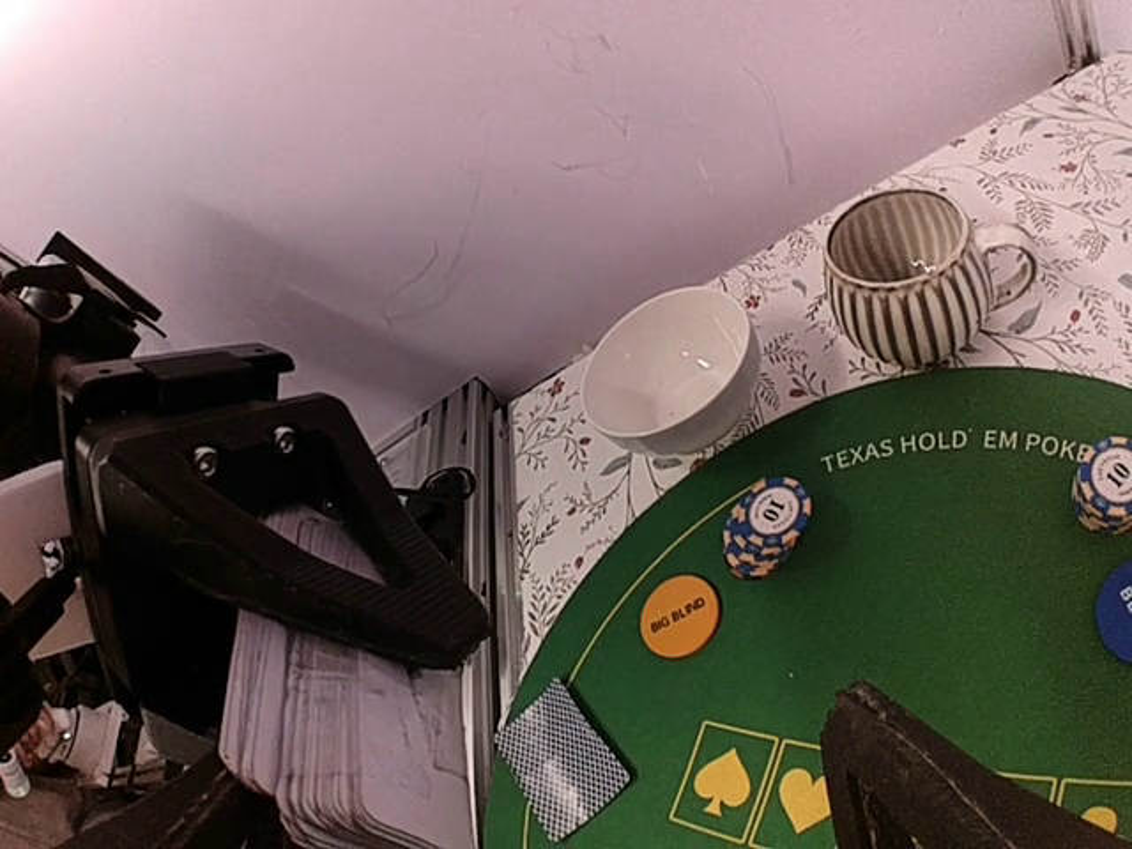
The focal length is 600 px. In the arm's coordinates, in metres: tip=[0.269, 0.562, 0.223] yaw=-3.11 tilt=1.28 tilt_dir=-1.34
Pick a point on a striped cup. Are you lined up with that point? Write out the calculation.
Striped cup: pixel (910, 287)
Going straight down, the gripper lands at: (834, 800)
Offset right in the picture ≈ 0.121 m
Offset up in the picture ≈ 0.204 m
Picture right, in the arm's axes = (cos(yaw), sin(yaw)) = (cos(-3.11), sin(-3.11)) = (-1.000, -0.032)
Picture up, in the arm's axes = (-sin(yaw), cos(yaw)) = (0.032, -1.000)
Move = offset right × picture right + offset up × picture up = 0.121 × (-1.000, -0.032) + 0.204 × (0.032, -1.000) = (-0.114, -0.208) m
Goal = tip + move = (0.269, 0.562) + (-0.114, -0.208) = (0.155, 0.354) m
Length of the move = √((-0.114)² + (-0.208)²) = 0.237 m
Lined up (within 0.02 m)? 0.237 ≥ 0.02, so no
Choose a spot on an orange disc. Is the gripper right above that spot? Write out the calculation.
Orange disc: pixel (681, 609)
Going straight down, the gripper lands at: (834, 800)
Offset right in the picture ≈ -0.062 m
Offset up in the picture ≈ 0.123 m
Picture right, in the arm's axes = (cos(yaw), sin(yaw)) = (cos(-3.11), sin(-3.11)) = (-1.000, -0.032)
Picture up, in the arm's axes = (-sin(yaw), cos(yaw)) = (0.032, -1.000)
Move = offset right × picture right + offset up × picture up = -0.062 × (-1.000, -0.032) + 0.123 × (0.032, -1.000) = (0.066, -0.121) m
Goal = tip + move = (0.269, 0.562) + (0.066, -0.121) = (0.335, 0.441) m
Length of the move = √(0.066² + (-0.121)²) = 0.138 m
Lined up (within 0.02 m)? 0.138 ≥ 0.02, so no
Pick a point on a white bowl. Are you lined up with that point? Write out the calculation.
White bowl: pixel (669, 379)
Going straight down, the gripper lands at: (834, 800)
Offset right in the picture ≈ -0.035 m
Offset up in the picture ≈ 0.275 m
Picture right, in the arm's axes = (cos(yaw), sin(yaw)) = (cos(-3.11), sin(-3.11)) = (-1.000, -0.032)
Picture up, in the arm's axes = (-sin(yaw), cos(yaw)) = (0.032, -1.000)
Move = offset right × picture right + offset up × picture up = -0.035 × (-1.000, -0.032) + 0.275 × (0.032, -1.000) = (0.044, -0.274) m
Goal = tip + move = (0.269, 0.562) + (0.044, -0.274) = (0.313, 0.288) m
Length of the move = √(0.044² + (-0.274)²) = 0.278 m
Lined up (within 0.02 m)? 0.278 ≥ 0.02, so no
